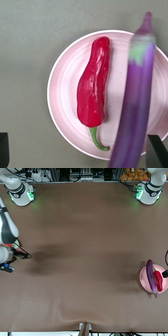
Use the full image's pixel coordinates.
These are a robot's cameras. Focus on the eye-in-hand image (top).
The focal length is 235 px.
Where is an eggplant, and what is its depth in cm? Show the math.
Position in the image: (132, 105)
Edge pixels: (123, 100), (149, 105)
Size in pixels = sqrt((149 - 123)^2 + (105 - 100)^2) = 26 px
Real size: about 3.6 cm
Distance = focal length * real size / size in pixels = 235 * 3.6 / 26 = 32.5 cm
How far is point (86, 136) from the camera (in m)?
0.38
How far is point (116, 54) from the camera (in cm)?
36.1
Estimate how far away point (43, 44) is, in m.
0.38
